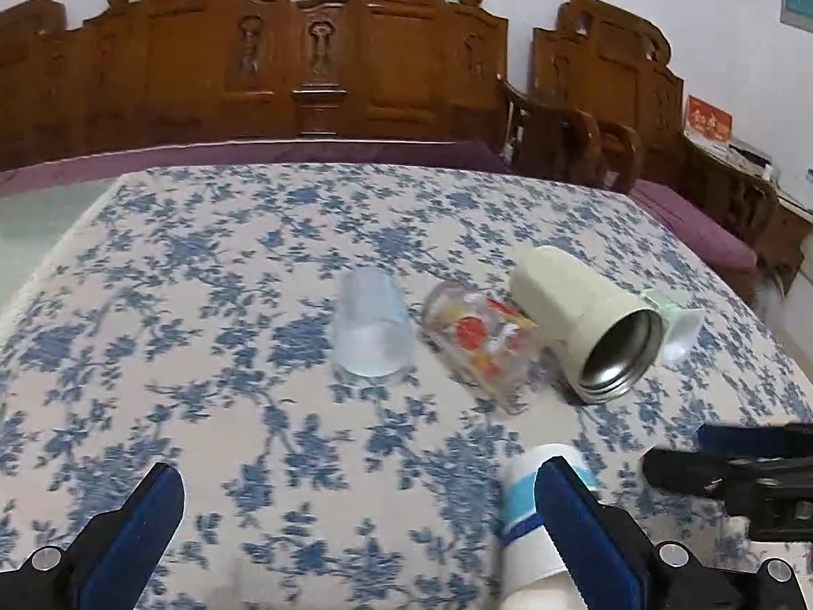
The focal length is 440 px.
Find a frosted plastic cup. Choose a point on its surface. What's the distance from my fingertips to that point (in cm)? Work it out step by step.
Where the fingertips would meet: pixel (359, 454), depth ≈ 13.1 cm
Frosted plastic cup: pixel (370, 327), depth ≈ 31.1 cm
Ahead = object depth − fingertip depth = 31.1 − 13.1 = 18.0 cm
Right of the fingertips ≈ 0.8 cm
Down from the fingertips ≈ -4.4 cm
Straight-line distance = √(ahead² + right² + down²) = √(18.0² + 0.8² + (-4.4)²) = 18.5 cm
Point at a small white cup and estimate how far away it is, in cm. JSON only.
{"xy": [683, 331], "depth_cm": 35.0}
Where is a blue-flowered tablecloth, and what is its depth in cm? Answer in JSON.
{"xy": [219, 298], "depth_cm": 39.1}
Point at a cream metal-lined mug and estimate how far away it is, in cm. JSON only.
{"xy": [590, 323], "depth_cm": 28.4}
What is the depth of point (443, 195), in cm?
62.4
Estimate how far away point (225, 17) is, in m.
1.034
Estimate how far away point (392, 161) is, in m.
1.078
